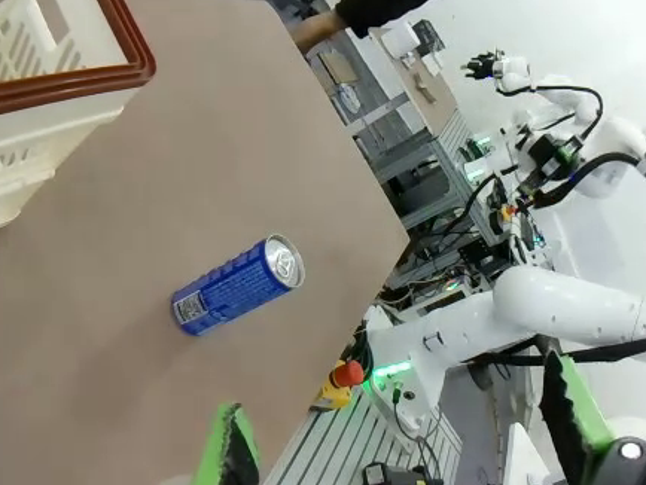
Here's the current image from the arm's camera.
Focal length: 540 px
Of the spot at (591,85) and the spot at (267,341), the camera is farther from the spot at (591,85).
The spot at (526,90) sits eight feet from the camera.
The depth of the spot at (485,216) is eight feet.
The blue can at (240,286) lies at a distance from the spot at (485,216) of about seven feet.
In terms of distance to the camera, between the spot at (255,261) and the spot at (30,119) the larger belongs to the spot at (255,261).
Along the camera's viewing axis, the spot at (441,223) is nine feet out.
